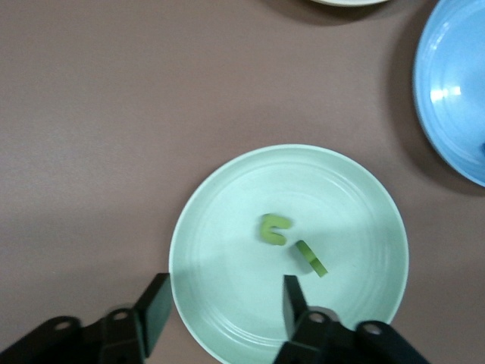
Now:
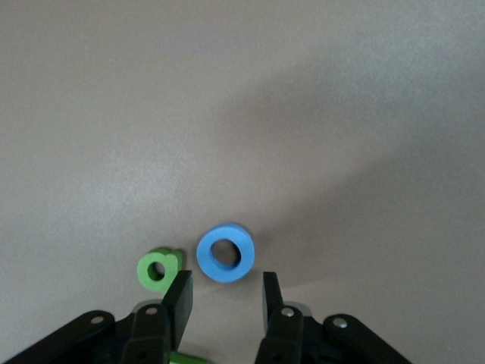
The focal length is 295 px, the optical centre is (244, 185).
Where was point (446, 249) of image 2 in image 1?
[63, 202]
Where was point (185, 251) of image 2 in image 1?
out of view
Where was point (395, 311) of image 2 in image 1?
[21, 236]
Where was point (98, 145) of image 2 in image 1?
out of view
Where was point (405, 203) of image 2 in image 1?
[42, 164]
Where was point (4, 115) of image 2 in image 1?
out of view
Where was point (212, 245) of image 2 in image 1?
out of view
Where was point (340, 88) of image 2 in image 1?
[14, 78]
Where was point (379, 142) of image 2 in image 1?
[32, 120]
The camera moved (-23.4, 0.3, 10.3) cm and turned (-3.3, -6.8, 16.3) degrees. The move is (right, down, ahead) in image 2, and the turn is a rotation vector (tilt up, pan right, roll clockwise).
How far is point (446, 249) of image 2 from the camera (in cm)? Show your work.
Same point in image 1: (63, 202)
Lens distortion: small
With the camera's turn undone = (63, 202) rotated by (3.3, 6.8, -16.3) degrees = (117, 227)
Disparity in x = 117 − 446 = -329 px
Pixels from centre = 117 − 244 = -127 px
Depth = (focal length × move right − pixels from centre × move ahead) / disparity = (295 × (-23.4) − (-127) × 10.3) / (-329) = (-6903 − (-1308.1)) / (-329) = -5594.9 / (-329) = 17.0 cm
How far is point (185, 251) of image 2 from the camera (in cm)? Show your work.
Same point in image 1: out of view, so can't triangulate
Depth by eye ≈ 17.4 cm
